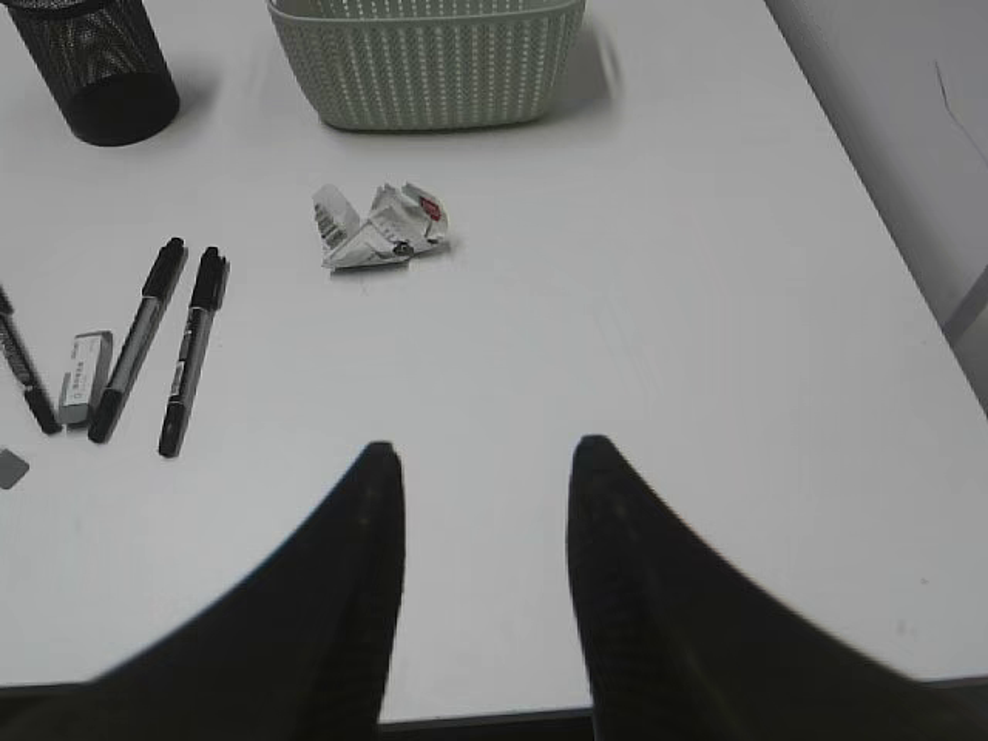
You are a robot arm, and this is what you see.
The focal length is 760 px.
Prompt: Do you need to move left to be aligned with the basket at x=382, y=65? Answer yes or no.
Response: Yes

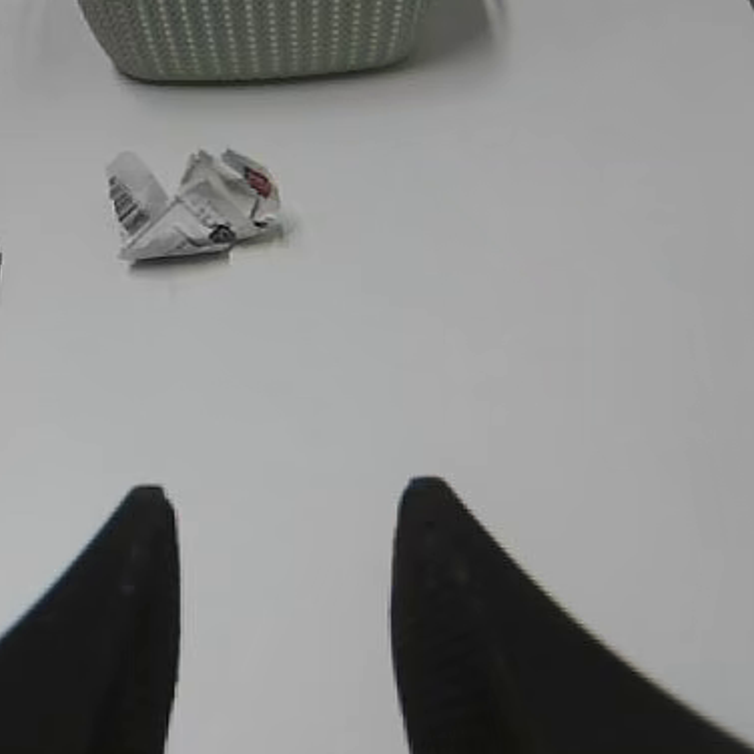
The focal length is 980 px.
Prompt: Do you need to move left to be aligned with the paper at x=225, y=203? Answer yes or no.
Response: Yes

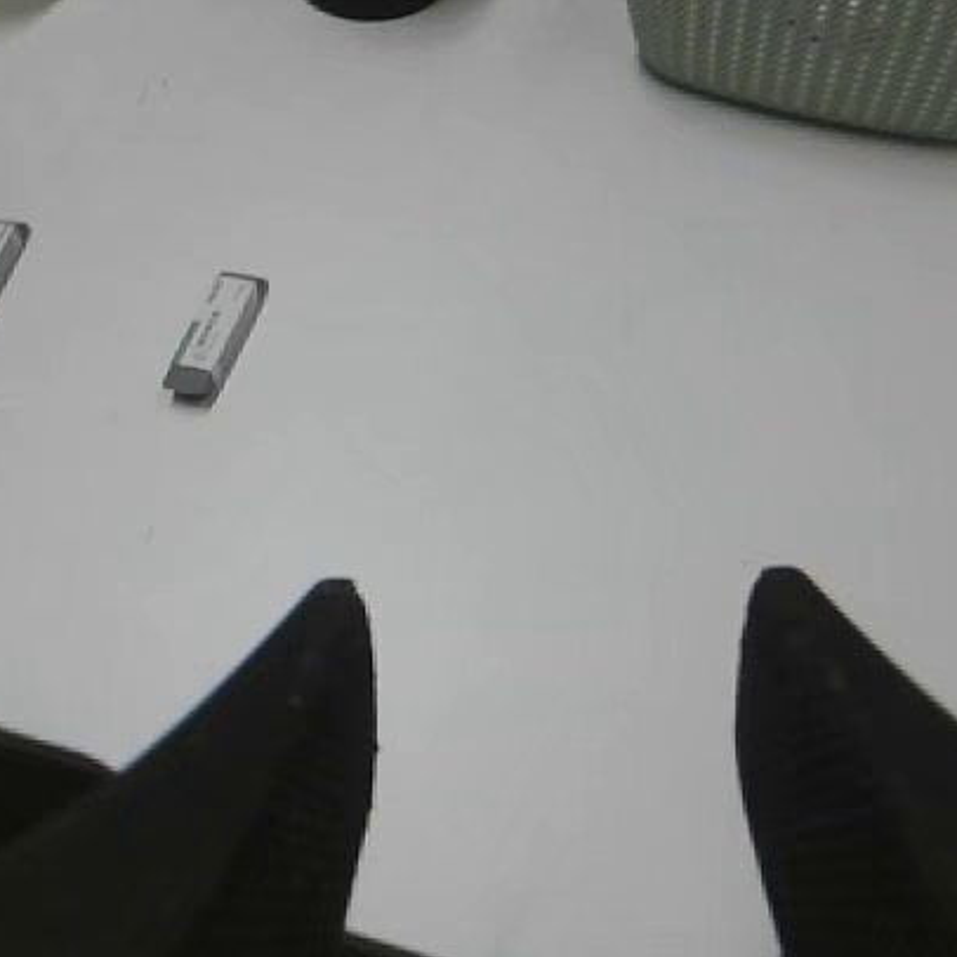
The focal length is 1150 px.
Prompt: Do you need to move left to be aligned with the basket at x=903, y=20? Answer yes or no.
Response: No

